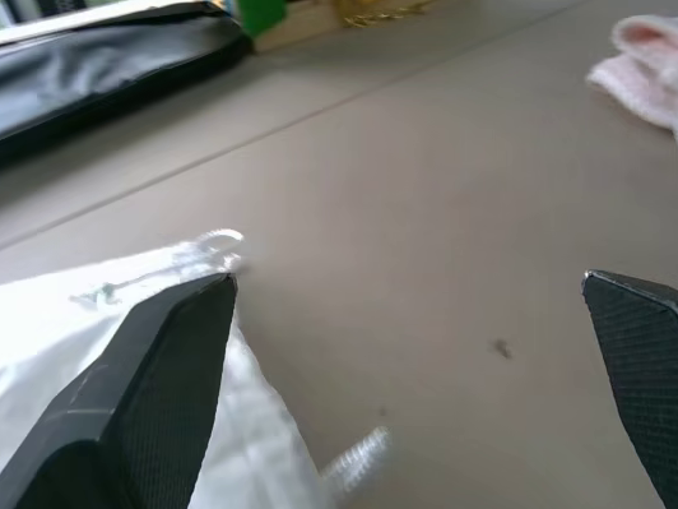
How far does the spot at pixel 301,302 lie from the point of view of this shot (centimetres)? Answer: It's about 21.4 cm away.
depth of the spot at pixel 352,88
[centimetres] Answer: Looks like 35.6 cm.
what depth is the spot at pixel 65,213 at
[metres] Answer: The camera is 0.277 m from the spot at pixel 65,213.
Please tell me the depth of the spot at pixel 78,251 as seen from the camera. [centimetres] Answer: I'd estimate 25.4 cm.
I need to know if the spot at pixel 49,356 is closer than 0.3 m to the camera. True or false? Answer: true
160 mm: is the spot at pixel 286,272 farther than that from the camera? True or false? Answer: true
